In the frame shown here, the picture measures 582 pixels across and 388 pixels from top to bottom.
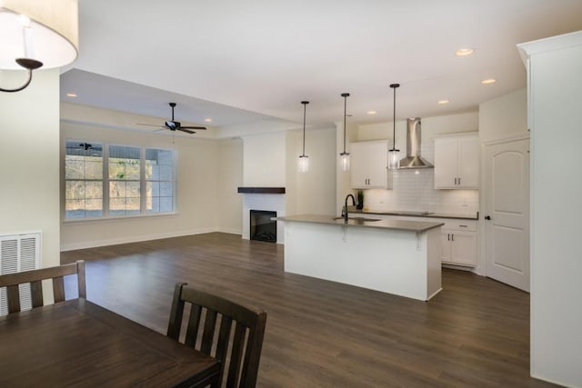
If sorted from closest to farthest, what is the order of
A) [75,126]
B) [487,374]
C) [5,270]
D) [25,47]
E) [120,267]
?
[25,47] < [487,374] < [5,270] < [120,267] < [75,126]

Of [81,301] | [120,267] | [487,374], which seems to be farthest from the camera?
[120,267]

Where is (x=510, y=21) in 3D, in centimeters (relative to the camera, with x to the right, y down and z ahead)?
(178, -140, 273)

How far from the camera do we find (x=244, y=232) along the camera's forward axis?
29.6 ft

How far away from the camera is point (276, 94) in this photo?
16.1 feet

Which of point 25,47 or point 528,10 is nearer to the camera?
point 25,47

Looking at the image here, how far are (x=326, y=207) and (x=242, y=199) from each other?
9.05 ft

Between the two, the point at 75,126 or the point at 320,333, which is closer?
the point at 320,333

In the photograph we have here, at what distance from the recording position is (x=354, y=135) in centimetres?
740

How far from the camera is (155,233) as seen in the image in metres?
8.80

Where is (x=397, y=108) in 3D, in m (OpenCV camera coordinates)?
(1.86, -1.49, 5.85)

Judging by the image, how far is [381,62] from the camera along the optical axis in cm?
364

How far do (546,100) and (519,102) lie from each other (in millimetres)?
2693

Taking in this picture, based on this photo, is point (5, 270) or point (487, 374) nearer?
point (487, 374)

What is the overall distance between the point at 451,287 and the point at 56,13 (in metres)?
5.10

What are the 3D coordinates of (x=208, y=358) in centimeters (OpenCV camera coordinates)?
(-29, 58, 119)

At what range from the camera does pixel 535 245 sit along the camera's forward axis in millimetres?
2504

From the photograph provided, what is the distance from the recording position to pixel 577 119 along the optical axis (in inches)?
91.9

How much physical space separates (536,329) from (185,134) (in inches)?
327

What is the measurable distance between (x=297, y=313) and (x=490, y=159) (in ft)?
12.7

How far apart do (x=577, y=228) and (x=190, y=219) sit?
345 inches

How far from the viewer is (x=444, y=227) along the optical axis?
5910mm

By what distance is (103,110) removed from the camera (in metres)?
7.16
